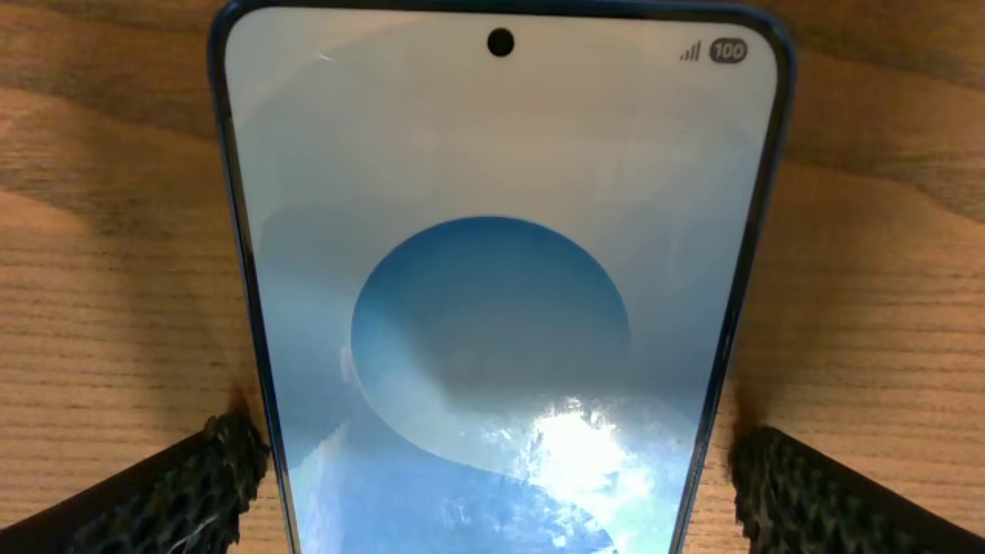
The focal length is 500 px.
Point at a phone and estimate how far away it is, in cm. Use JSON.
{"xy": [500, 156], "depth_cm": 6.8}
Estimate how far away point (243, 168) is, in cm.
6.9
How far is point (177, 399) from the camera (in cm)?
9.2
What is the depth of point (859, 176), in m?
0.077
